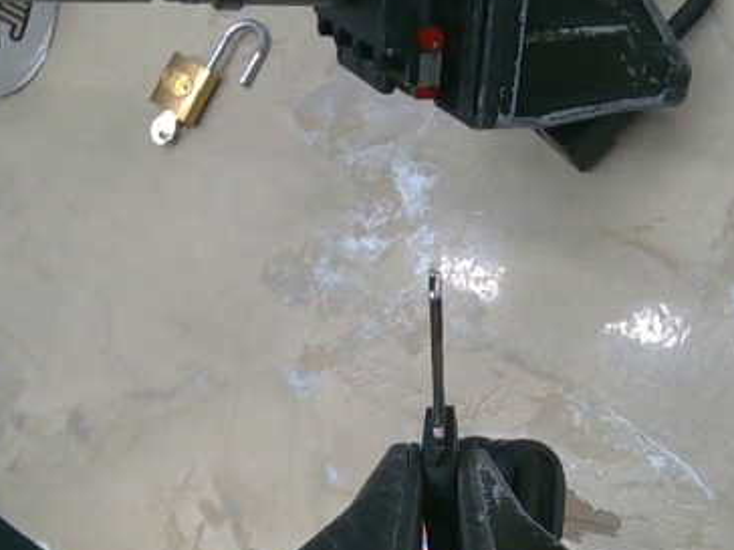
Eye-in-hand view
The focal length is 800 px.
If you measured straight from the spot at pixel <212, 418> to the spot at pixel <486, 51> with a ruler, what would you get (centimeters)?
~24.6 centimeters
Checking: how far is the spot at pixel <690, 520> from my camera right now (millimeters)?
~245 millimeters
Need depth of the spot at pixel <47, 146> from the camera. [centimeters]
~54.5 centimeters
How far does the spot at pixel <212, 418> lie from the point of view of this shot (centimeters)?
~39.0 centimeters
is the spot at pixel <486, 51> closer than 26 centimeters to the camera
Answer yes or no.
Yes
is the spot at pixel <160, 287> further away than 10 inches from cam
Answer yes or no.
Yes
